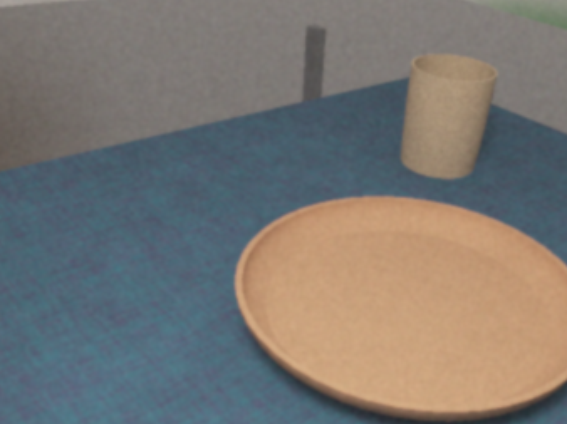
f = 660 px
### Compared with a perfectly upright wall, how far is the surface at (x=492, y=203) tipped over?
90°

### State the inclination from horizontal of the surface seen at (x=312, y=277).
0°

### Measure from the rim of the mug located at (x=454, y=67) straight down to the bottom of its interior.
9.0 cm

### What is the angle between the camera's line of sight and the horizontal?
30°

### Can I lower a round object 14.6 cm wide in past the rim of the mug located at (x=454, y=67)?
No

